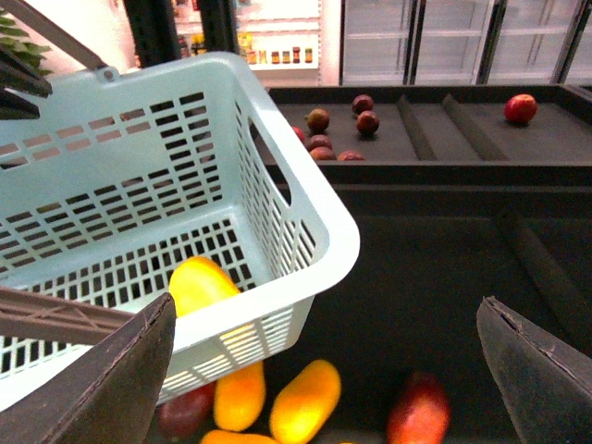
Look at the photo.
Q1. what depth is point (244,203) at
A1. Roughly 44.7 centimetres.

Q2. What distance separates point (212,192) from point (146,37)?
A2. Roughly 33.9 centimetres.

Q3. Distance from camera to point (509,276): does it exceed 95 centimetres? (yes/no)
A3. No.

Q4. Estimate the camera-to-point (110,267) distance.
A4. Roughly 42.8 centimetres.

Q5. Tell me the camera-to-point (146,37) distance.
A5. Roughly 60.7 centimetres.

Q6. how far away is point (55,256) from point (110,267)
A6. Roughly 6.3 centimetres.

